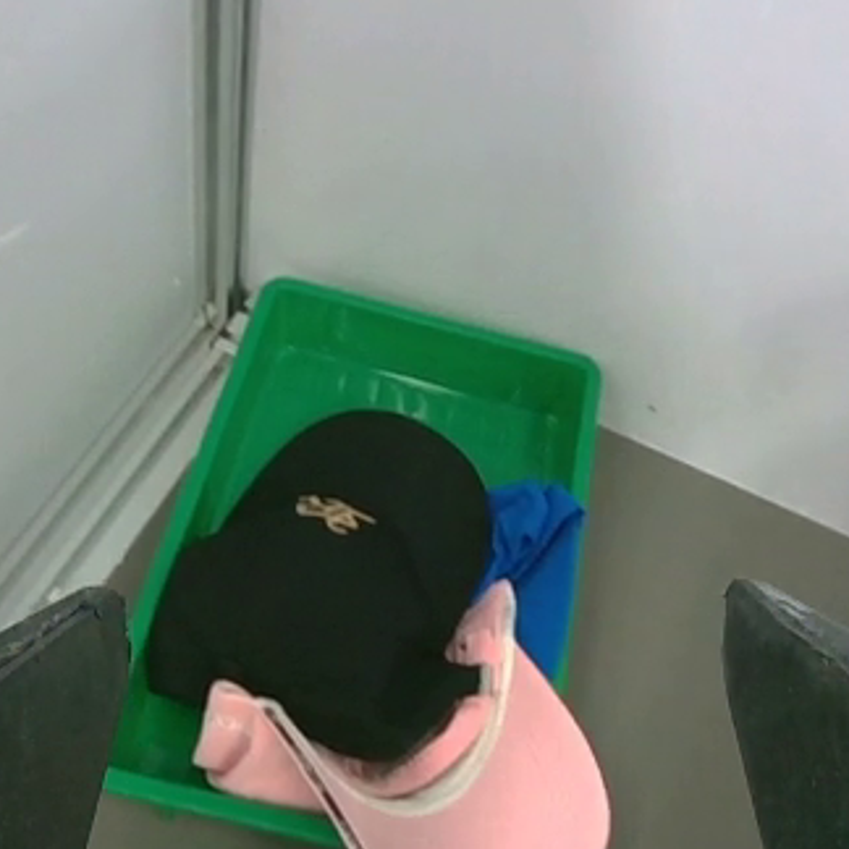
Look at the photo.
If the column index for the black hat near <336, 567> were accidentally copied from the pink cap near <480, 790>, would it be too large or too small, with columns numbered left to right? Answer: too large
Reading the scene right to left like a line of text, which comes first, the pink cap near <480, 790> or the black hat near <336, 567>? Answer: the pink cap
Reading the picture as a north-up map, is the pink cap near <480, 790> further south than the black hat near <336, 567>? Answer: yes
